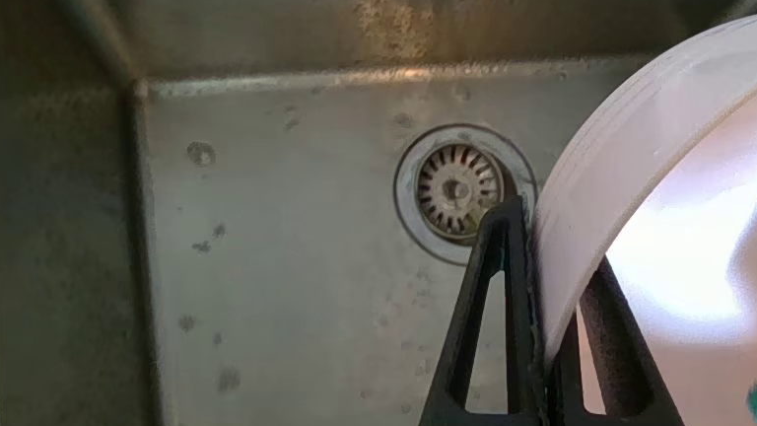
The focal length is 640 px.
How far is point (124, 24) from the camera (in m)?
0.415
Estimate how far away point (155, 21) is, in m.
0.419
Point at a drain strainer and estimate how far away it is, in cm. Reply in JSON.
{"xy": [466, 171], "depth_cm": 52.1}
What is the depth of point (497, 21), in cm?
48.9
